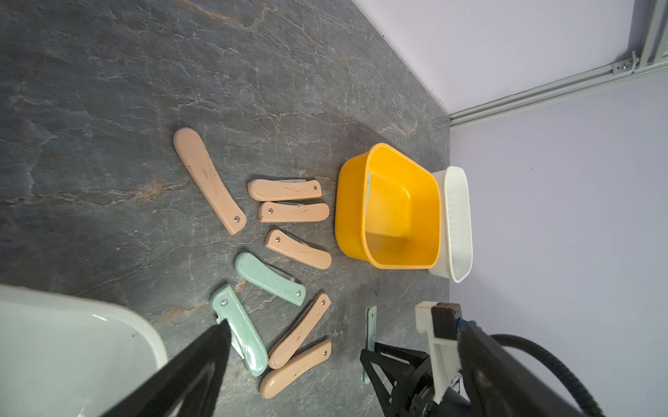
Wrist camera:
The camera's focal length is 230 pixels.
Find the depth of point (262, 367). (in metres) 0.25
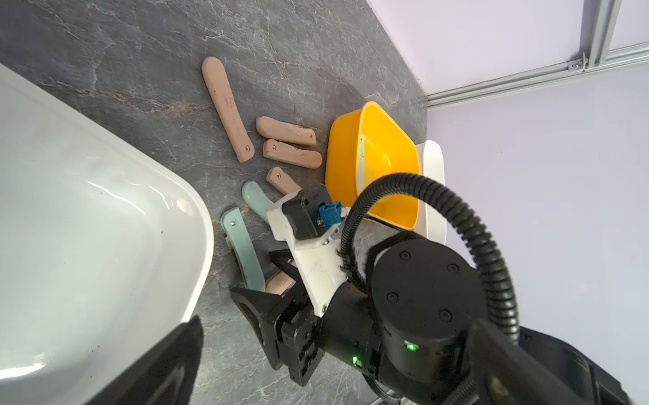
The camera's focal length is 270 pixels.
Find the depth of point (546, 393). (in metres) 0.07
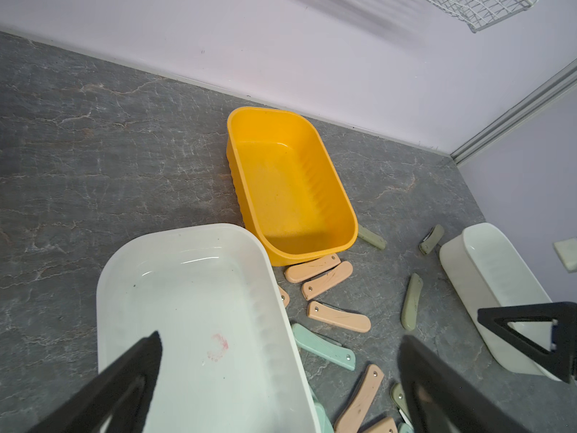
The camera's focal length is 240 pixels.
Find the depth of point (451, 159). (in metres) 0.78
